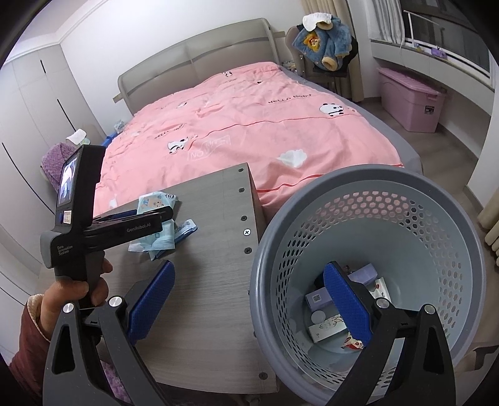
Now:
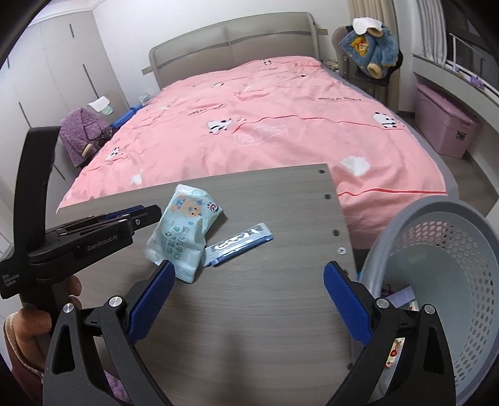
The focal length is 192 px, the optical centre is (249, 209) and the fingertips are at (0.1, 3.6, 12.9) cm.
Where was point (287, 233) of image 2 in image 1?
[208, 225]
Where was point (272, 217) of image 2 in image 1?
[197, 214]
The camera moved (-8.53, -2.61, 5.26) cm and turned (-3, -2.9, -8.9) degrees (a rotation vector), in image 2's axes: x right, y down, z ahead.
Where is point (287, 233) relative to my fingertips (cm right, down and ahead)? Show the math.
Match in image 1: (208, 225)
Lens distortion: small
Without the rotation = (208, 225) rotated by (3, 2.9, 8.9) degrees = (217, 209)
Parallax in x = 217 - 287 = -70 px
Pixels from centre = 217 - 249 = -32 px
Depth = (focal length * move right - pixels from centre * move ahead) / parallax = (192 * (-8.53) - (-32) * 5.26) / (-70) = (-1637.76 - (-168.32)) / (-70) = -1469.44 / (-70) = 21.0 cm
Right of the camera = (x - centre x) * depth / focal length = (287 - 249) * 21.0 / 192 = 4.2 cm
Down from the camera = (y - centre y) * depth / focal length = (233 - 209) * 21.0 / 192 = 2.6 cm
From the fingertips = (right, down, depth) - fingertips = (4.2, 2.6, 21.0) - (0.1, 3.6, 12.9) = (4.1, -1.0, 8.1) cm
Between the fingers? no
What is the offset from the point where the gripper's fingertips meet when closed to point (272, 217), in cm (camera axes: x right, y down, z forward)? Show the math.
Match in image 1: (197, 214)
Lens distortion: small
Without the rotation = (197, 214) rotated by (3, 2.9, 8.9) degrees = (208, 197)
Parallax in x = 208 - 272 = -64 px
Pixels from centre = 208 - 249 = -41 px
Depth = (focal length * move right - pixels from centre * move ahead) / parallax = (192 * (-8.53) - (-41) * 5.26) / (-64) = (-1637.76 - (-215.66)) / (-64) = -1422.1 / (-64) = 22.2 cm
Right of the camera = (x - centre x) * depth / focal length = (272 - 249) * 22.2 / 192 = 2.7 cm
Down from the camera = (y - centre y) * depth / focal length = (217 - 209) * 22.2 / 192 = 0.9 cm
From the fingertips = (right, down, depth) - fingertips = (2.7, 0.9, 22.2) - (0.1, 3.6, 12.9) = (2.6, -2.7, 9.3) cm
Between the fingers? no
